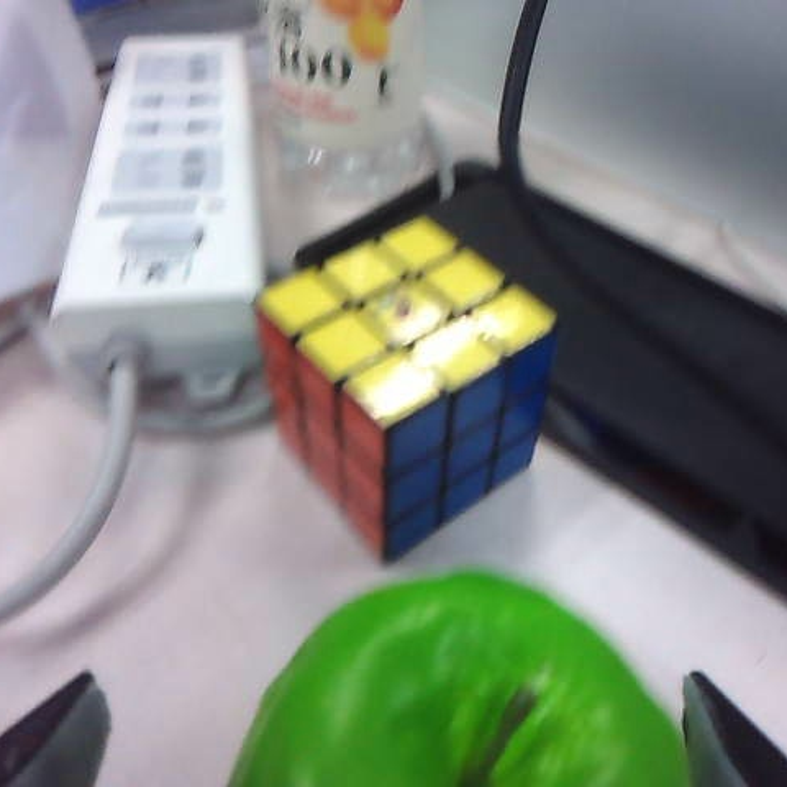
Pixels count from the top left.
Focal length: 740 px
### how much sideways and how much vertical for the gripper to target the bottle seen at column 345, row 56
[millimetres]
40 millimeters left and 42 millimeters up, roughly.

### On which side, left or right, of the fingers is the power strip seen at column 163, row 271?
Left, no doubt.

### What's the remaining forward stroke to the green apple seen at column 458, row 679? [millimetres]
15 millimeters along the approach axis.

### Along the gripper's pointing direction, how far is the fingertip plane from the bottle seen at column 345, row 56? [millimetres]
Still 240 millimeters.

### How far is the power strip seen at column 163, row 271 in front of your fingers, counting only the gripper's forward direction? [millimetres]
138 millimeters along the approach axis.

### Estimate how far the green apple seen at column 458, row 679 sits to the left or right of the gripper tips. [millimetres]
I'd say 8 millimeters right.

